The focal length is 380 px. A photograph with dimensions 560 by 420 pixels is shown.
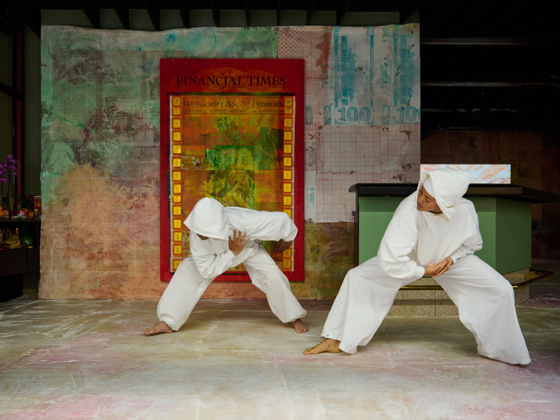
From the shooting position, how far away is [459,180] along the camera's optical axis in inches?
91.4

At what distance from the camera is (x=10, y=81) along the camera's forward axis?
461 cm

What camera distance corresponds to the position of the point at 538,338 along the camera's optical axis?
301 cm

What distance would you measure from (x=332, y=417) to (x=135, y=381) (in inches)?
44.7

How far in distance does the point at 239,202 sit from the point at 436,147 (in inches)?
296

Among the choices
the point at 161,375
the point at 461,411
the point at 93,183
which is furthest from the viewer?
the point at 93,183

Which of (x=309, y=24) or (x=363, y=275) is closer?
(x=363, y=275)

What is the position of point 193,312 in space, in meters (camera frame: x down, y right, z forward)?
(1.04, -0.88, 3.85)

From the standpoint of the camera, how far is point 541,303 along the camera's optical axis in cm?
423

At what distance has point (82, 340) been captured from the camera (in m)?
2.92

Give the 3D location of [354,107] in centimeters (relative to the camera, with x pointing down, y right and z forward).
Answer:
(-125, 89, 461)

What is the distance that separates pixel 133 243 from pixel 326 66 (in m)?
3.17

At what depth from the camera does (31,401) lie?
6.33 ft

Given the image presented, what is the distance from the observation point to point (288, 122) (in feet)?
15.0

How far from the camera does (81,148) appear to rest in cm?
451

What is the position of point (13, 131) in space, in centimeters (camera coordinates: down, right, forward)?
(-97, -332, 465)

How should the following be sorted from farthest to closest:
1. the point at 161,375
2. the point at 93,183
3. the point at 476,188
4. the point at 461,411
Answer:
the point at 93,183
the point at 476,188
the point at 161,375
the point at 461,411

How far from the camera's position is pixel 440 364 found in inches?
96.3

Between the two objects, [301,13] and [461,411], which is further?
[301,13]

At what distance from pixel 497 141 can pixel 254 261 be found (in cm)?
929

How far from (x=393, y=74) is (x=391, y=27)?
57cm

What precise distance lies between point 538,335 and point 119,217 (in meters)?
4.36

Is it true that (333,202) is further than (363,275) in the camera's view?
Yes
